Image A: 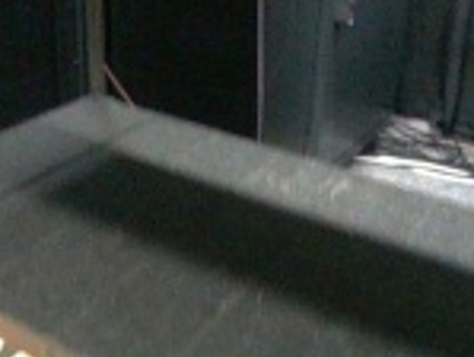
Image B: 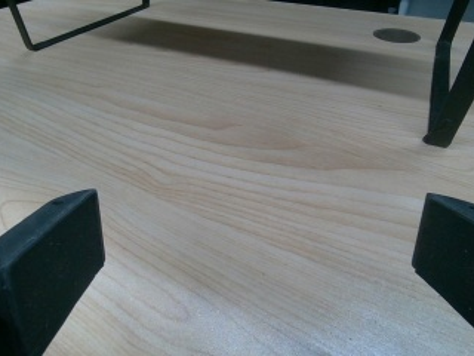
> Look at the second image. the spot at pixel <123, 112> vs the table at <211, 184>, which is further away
The spot at pixel <123, 112> is the farther one.
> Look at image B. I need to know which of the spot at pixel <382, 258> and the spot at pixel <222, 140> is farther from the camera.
I'd go with the spot at pixel <222, 140>.
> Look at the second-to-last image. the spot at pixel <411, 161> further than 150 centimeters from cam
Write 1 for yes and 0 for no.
1
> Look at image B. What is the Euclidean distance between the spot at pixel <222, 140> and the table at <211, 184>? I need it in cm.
Just about 3.8 centimeters.
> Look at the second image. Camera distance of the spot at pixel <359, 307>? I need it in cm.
11.4 centimeters from the camera.
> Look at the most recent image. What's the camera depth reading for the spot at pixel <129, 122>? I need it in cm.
Around 20.3 centimeters.
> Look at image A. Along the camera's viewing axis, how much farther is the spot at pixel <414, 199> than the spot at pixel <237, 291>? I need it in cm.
Roughly 6.7 centimeters.
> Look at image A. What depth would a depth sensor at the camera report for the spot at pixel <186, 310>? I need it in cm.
I'd say 26.2 centimeters.
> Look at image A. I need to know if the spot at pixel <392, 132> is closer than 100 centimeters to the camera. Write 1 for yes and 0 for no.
0
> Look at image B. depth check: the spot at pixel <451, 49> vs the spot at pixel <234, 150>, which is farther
The spot at pixel <451, 49> is more distant.
